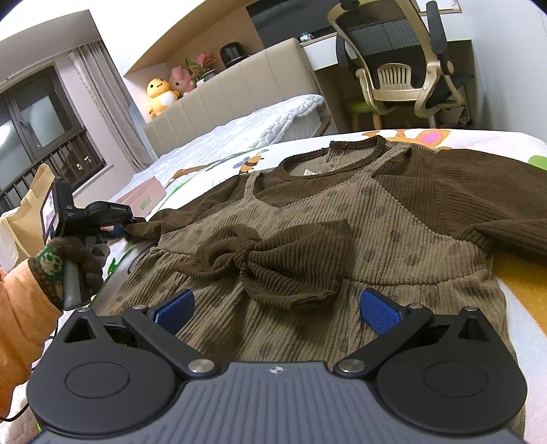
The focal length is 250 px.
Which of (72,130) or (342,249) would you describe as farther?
(72,130)

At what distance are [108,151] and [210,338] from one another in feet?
9.01

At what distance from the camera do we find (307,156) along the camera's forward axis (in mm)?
329

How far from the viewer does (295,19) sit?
1.13 meters

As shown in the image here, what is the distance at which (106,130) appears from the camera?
2.05 metres

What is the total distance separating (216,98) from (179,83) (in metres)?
0.75

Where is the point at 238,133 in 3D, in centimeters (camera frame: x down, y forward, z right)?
(-37.1, 88.4, -14.2)

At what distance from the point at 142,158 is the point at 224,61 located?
1.39 metres

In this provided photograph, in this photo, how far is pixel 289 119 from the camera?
808 mm

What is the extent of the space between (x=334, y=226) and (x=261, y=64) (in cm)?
130.0

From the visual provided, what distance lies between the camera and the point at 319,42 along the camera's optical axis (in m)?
0.99

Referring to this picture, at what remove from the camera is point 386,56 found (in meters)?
0.86

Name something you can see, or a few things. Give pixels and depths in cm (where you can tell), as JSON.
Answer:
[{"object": "brown dress", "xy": [342, 232], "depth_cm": 14.5}, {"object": "printed mat", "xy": [522, 293]}]

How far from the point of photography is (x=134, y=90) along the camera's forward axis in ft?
5.26

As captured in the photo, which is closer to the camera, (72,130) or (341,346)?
(341,346)

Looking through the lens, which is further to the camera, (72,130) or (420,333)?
(72,130)

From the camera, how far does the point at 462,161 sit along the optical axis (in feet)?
0.60

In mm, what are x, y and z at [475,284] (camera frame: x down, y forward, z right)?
(25, 95, 96)
